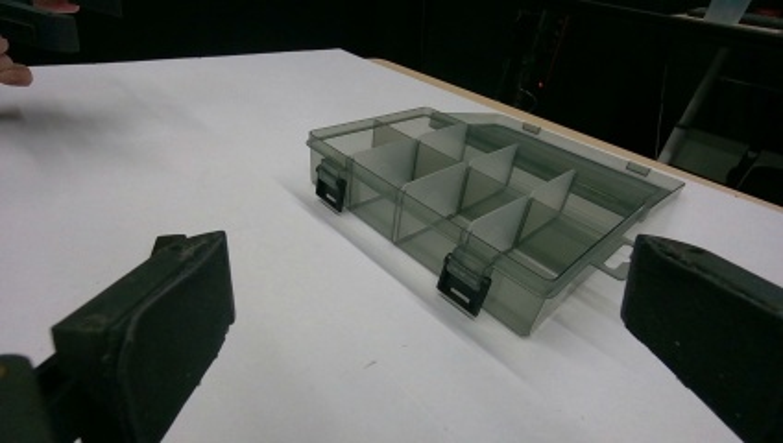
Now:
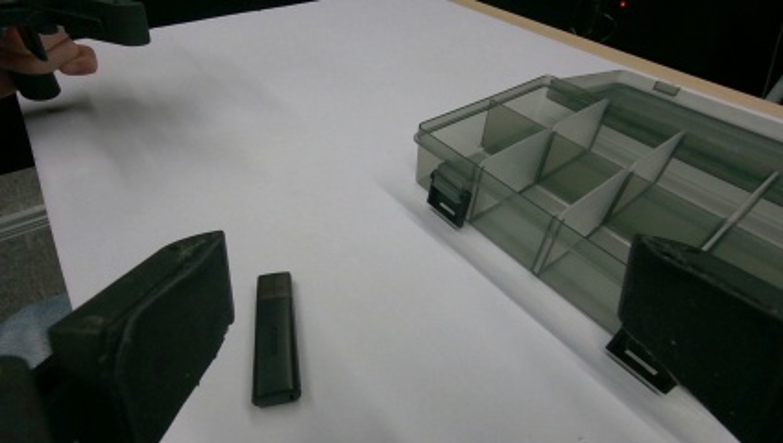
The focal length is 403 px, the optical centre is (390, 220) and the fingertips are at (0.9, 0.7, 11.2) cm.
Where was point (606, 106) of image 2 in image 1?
[466, 129]
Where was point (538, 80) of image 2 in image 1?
[419, 110]
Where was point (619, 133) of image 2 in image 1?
[479, 151]
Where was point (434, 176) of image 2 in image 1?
[319, 169]
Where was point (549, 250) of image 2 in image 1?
[399, 218]
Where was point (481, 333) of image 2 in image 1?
[341, 281]
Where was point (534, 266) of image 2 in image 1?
[393, 236]
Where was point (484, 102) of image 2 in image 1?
[370, 121]
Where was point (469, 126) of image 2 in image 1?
[359, 139]
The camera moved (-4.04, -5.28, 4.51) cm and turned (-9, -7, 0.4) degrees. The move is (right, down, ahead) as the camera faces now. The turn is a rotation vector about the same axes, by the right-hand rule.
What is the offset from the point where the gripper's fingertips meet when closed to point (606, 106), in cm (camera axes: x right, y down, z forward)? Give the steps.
Match in image 1: (466, 129)
Lens distortion: small
Without the rotation = (466, 129) rotated by (9, 7, -0.4) degrees = (523, 54)
Shift in x = 523 - 606 = -83 px
Pixels from centre = 523 - 390 = 133 px
Depth = (focal length * move right - pixels from centre * move ahead) / shift = (403 * (-4.04) - 133 * 4.51) / (-83) = (-1628.12 - 599.83) / (-83) = -2227.95 / (-83) = 26.8 cm
Right of the camera = (x - centre x) * depth / focal length = (606 - 390) * 26.8 / 403 = 14.4 cm
Down from the camera = (y - centre y) * depth / focal length = (106 - 220) * 26.8 / 403 = -7.6 cm
Offset = (right, down, depth) - fingertips = (14.4, -7.6, 26.8) - (0.9, 0.7, 11.2) = (13.5, -8.3, 15.6) cm
Between the fingers? no
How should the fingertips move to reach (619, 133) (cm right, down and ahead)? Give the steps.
Match in image 1: (479, 151)
Lens distortion: small
Without the rotation = (479, 151) rotated by (9, 7, -0.4) degrees = (537, 79)
Shift in x = 537 - 619 = -82 px
Pixels from centre = 537 - 390 = 147 px
Depth = (focal length * move right - pixels from centre * move ahead) / shift = (403 * (-4.04) - 147 * 4.51) / (-82) = (-1628.12 - 662.97) / (-82) = -2291.09 / (-82) = 27.9 cm
Right of the camera ~ 16.0 cm
Down from the camera ~ -6.1 cm
Offset = (right, down, depth) - fingertips = (16.0, -6.1, 27.9) - (0.9, 0.7, 11.2) = (15.1, -6.8, 16.7) cm
Between the fingers? no
